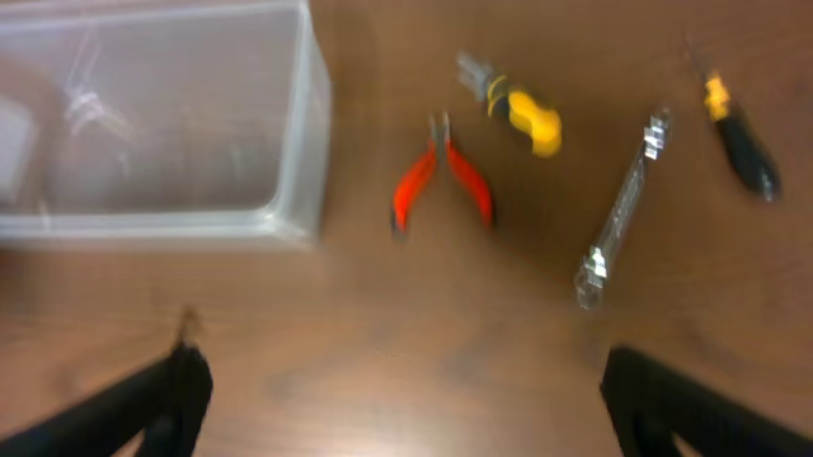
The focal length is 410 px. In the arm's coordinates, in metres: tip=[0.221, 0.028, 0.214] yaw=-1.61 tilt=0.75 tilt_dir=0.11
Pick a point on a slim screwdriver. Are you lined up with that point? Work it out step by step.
Slim screwdriver: at (736, 133)
Going straight down, the gripper lands at: (445, 366)
Offset right in the picture ≈ 0.234 m
Offset up in the picture ≈ 0.176 m
Picture right, in the arm's axes = (cos(yaw), sin(yaw)) = (cos(-1.61), sin(-1.61)) = (-0.039, -0.999)
Picture up, in the arm's axes = (-sin(yaw), cos(yaw)) = (0.999, -0.039)
Move = offset right × picture right + offset up × picture up = 0.234 × (-0.039, -0.999) + 0.176 × (0.999, -0.039) = (0.167, -0.241) m
Target = tip + move = (0.221, 0.028) + (0.167, -0.241) = (0.388, -0.213) m
Distance to move = √(0.167² + (-0.241)²) = 0.293 m
Lined up (within 0.02 m)? 0.293 ≥ 0.02, so no
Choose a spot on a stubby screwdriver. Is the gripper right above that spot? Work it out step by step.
Stubby screwdriver: at (516, 108)
Going straight down, the gripper lands at: (445, 366)
Offset right in the picture ≈ 0.062 m
Offset up in the picture ≈ 0.197 m
Picture right, in the arm's axes = (cos(yaw), sin(yaw)) = (cos(-1.61), sin(-1.61)) = (-0.039, -0.999)
Picture up, in the arm's axes = (-sin(yaw), cos(yaw)) = (0.999, -0.039)
Move = offset right × picture right + offset up × picture up = 0.062 × (-0.039, -0.999) + 0.197 × (0.999, -0.039) = (0.194, -0.070) m
Target = tip + move = (0.221, 0.028) + (0.194, -0.070) = (0.415, -0.042) m
Distance to move = √(0.194² + (-0.070)²) = 0.206 m
Lined up (within 0.02 m)? 0.206 ≥ 0.02, so no
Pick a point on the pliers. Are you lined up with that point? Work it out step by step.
Pliers: at (418, 177)
Going straight down, the gripper lands at: (445, 366)
Offset right in the picture ≈ -0.019 m
Offset up in the picture ≈ 0.153 m
Picture right, in the arm's axes = (cos(yaw), sin(yaw)) = (cos(-1.61), sin(-1.61)) = (-0.039, -0.999)
Picture up, in the arm's axes = (-sin(yaw), cos(yaw)) = (0.999, -0.039)
Move = offset right × picture right + offset up × picture up = -0.019 × (-0.039, -0.999) + 0.153 × (0.999, -0.039) = (0.154, 0.013) m
Target = tip + move = (0.221, 0.028) + (0.154, 0.013) = (0.375, 0.041) m
Distance to move = √(0.154² + 0.013²) = 0.155 m
Lined up (within 0.02 m)? 0.155 ≥ 0.02, so no
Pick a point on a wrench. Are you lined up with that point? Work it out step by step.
Wrench: at (620, 229)
Going straight down, the gripper lands at: (445, 366)
Offset right in the picture ≈ 0.138 m
Offset up in the picture ≈ 0.101 m
Picture right, in the arm's axes = (cos(yaw), sin(yaw)) = (cos(-1.61), sin(-1.61)) = (-0.039, -0.999)
Picture up, in the arm's axes = (-sin(yaw), cos(yaw)) = (0.999, -0.039)
Move = offset right × picture right + offset up × picture up = 0.138 × (-0.039, -0.999) + 0.101 × (0.999, -0.039) = (0.096, -0.142) m
Target = tip + move = (0.221, 0.028) + (0.096, -0.142) = (0.317, -0.114) m
Distance to move = √(0.096² + (-0.142)²) = 0.171 m
Lined up (within 0.02 m)? 0.171 ≥ 0.02, so no
